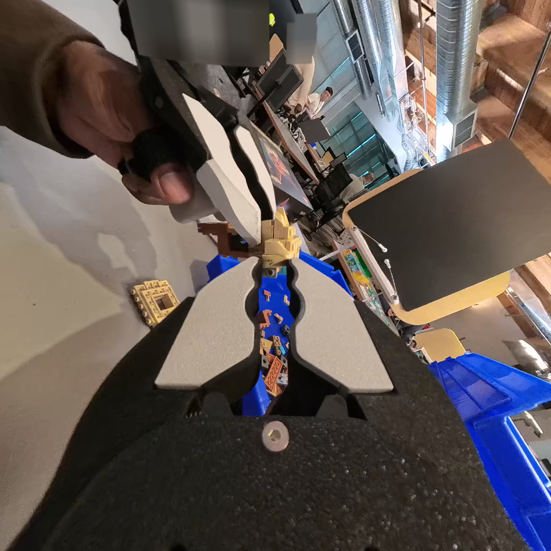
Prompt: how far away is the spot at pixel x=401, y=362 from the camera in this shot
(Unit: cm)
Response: From the lens, the spot at pixel x=401, y=362 is about 7.1 cm away.

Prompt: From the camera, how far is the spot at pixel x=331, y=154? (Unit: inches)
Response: Looking through the camera, the spot at pixel x=331, y=154 is about 189.4 in away.

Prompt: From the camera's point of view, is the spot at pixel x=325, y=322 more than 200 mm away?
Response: No.

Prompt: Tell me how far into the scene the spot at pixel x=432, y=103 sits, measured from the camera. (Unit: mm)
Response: The spot at pixel x=432, y=103 appears at a camera distance of 4620 mm.

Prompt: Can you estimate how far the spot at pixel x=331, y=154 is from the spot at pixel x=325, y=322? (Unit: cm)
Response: The estimated distance from the spot at pixel x=331, y=154 to the spot at pixel x=325, y=322 is 548.3 cm.

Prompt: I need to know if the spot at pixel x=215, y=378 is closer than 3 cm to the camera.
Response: No.

